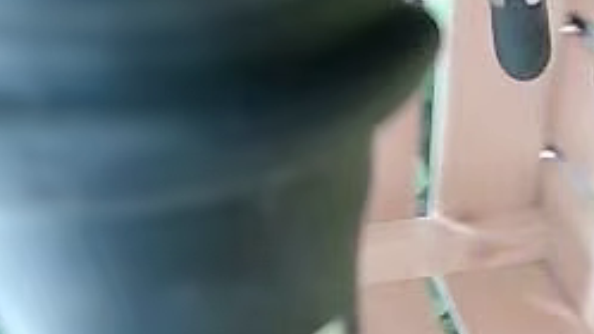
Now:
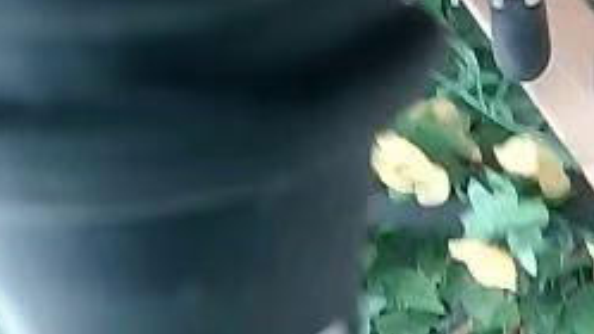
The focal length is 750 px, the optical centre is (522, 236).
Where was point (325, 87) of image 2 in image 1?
on the gripper
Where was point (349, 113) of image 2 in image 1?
on the gripper
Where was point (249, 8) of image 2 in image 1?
on the gripper
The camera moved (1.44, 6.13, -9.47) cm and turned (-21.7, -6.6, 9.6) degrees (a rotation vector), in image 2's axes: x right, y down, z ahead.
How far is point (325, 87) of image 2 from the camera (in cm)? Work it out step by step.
Match in image 1: it moves with the camera, so can't triangulate
Depth ≈ 5.3 cm
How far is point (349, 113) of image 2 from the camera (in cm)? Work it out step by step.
Match in image 1: it moves with the camera, so can't triangulate
Depth ≈ 5.5 cm
